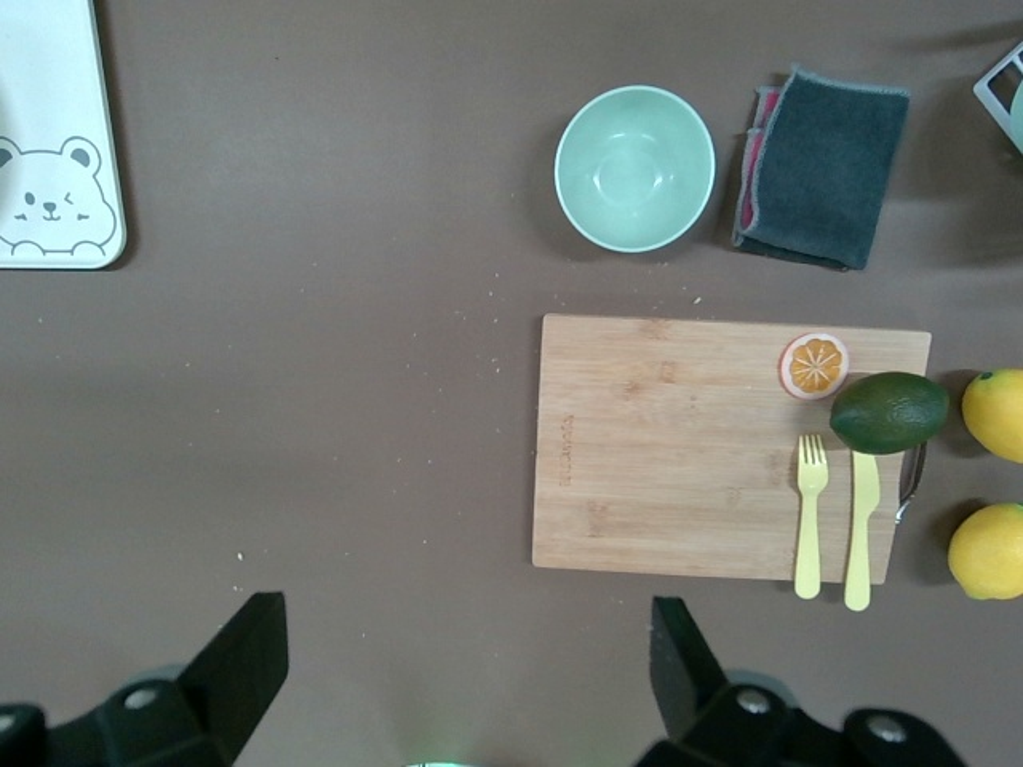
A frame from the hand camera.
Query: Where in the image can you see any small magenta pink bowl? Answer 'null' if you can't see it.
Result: null
Query: Is a cutting board visible? (Y/N)
Result: Y.
